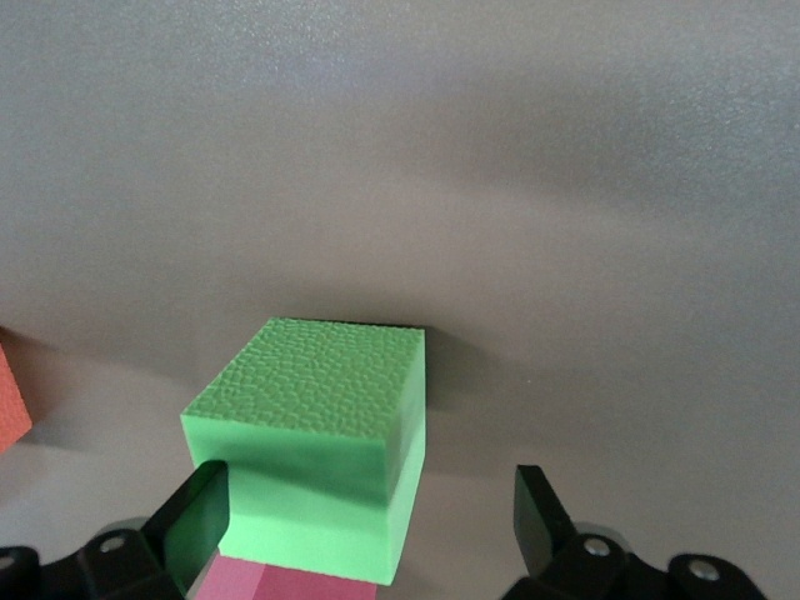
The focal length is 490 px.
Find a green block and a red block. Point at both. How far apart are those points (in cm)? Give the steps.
Green block: pixel (313, 418), depth ≈ 13.5 cm
Red block: pixel (231, 580), depth ≈ 21.3 cm
Offset across the image ≈ 10.4 cm
Depth offset = 21.3 − 13.5 = 7.8 cm
Distance = √(offset across the image² + depth offset²) = √(10.4² + 7.8²) = 13.0 cm
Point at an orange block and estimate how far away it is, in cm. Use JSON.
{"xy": [15, 419], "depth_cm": 22.2}
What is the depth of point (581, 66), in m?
0.139
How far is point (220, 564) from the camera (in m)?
0.236
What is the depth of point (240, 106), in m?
0.155
